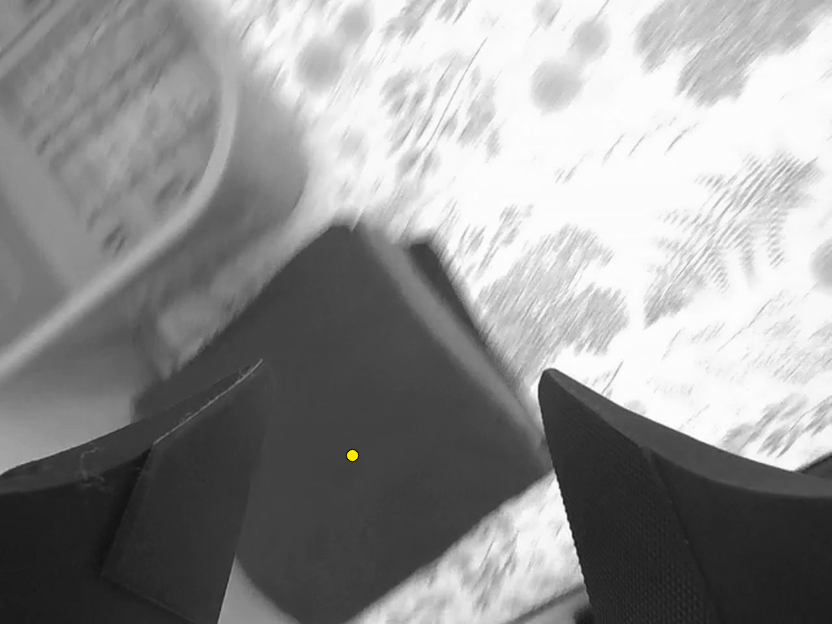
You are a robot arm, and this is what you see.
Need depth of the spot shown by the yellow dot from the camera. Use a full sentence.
The spot shown by the yellow dot lies at roughly 34.4 cm from the camera.

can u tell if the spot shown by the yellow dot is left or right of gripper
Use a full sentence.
To bring the tool in line with the spot shown by the yellow dot, nudge it left.

